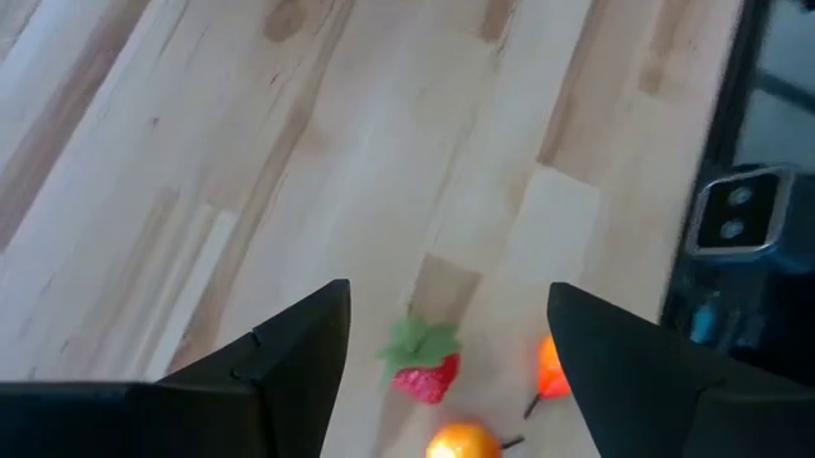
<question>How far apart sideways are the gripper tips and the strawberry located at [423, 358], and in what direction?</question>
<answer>Roughly 0.4 cm to the left for the strawberry located at [423, 358].</answer>
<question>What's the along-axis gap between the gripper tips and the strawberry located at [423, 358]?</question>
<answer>The strawberry located at [423, 358] is 5.8 cm ahead.</answer>
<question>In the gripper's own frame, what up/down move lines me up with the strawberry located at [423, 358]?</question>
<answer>The up/down offset of the strawberry located at [423, 358] from the tool axis, in gripper coordinates, is 6.1 cm down.</answer>
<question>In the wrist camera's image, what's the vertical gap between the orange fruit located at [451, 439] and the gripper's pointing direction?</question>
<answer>Should be 9.7 cm down.</answer>
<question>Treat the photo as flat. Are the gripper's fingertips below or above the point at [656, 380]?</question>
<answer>The gripper's fingertips appear above the point at [656, 380] in the photo.</answer>
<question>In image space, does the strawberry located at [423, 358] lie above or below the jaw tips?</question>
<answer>In the photo, the strawberry located at [423, 358] is below the jaw tips.</answer>
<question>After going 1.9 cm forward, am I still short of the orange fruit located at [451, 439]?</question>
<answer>Yes.</answer>
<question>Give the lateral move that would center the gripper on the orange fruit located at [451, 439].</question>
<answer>I'd say 0.8 cm to the right.</answer>
